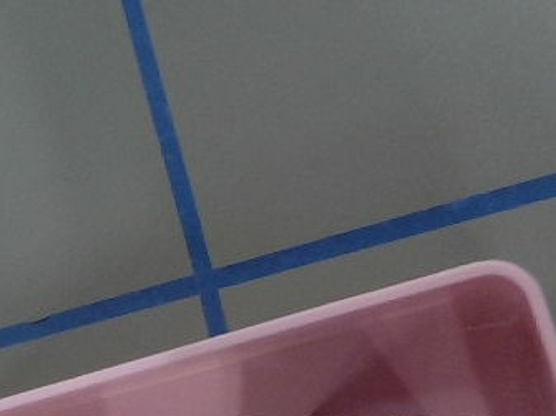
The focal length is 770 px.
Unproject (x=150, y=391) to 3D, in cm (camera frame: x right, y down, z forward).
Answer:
(-6.2, 8.9, 37.4)

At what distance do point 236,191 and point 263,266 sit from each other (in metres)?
0.04

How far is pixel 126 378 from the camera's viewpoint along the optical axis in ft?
0.99

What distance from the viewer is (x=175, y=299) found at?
1.241ft

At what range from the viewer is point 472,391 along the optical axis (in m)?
0.33

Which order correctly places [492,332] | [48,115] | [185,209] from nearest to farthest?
[492,332], [185,209], [48,115]

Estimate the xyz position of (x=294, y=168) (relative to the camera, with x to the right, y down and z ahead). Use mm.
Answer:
(8, -19, 362)

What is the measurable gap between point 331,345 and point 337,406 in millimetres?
28

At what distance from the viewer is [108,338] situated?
15.28 inches

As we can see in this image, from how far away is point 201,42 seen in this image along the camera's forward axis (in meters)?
0.38

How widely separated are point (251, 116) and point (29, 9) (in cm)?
14.1

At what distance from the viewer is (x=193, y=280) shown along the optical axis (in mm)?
376

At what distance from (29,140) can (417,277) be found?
0.22 m

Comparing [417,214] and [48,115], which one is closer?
[417,214]

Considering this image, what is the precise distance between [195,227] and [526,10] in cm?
18.4

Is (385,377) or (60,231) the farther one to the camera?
(60,231)

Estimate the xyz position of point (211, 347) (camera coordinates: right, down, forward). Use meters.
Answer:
(-0.023, 0.048, 0.267)

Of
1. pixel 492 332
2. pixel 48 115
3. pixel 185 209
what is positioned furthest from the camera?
pixel 48 115

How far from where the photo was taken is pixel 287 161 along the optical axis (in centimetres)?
36.3

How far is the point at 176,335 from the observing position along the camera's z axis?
1.235 feet

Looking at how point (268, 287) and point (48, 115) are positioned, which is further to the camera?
point (48, 115)

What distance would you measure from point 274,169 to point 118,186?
8.3 centimetres

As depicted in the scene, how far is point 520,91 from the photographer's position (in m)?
0.33
